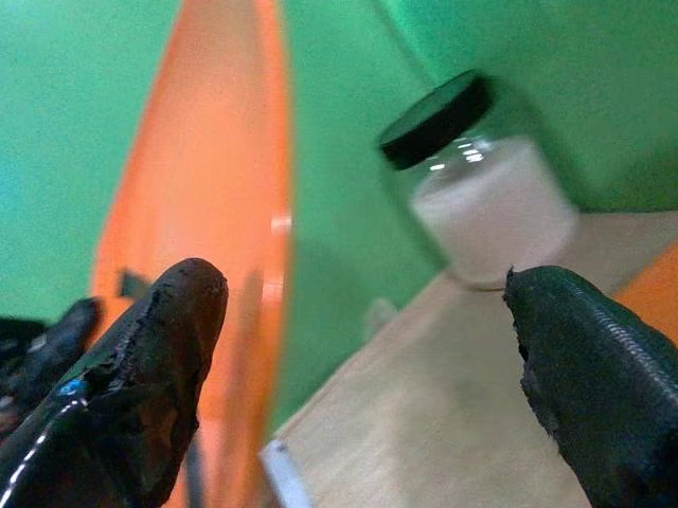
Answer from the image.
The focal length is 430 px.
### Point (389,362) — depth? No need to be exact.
39 centimeters

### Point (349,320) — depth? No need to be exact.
43 centimeters

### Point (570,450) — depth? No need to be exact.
8 centimeters

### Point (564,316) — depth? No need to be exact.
8 centimeters

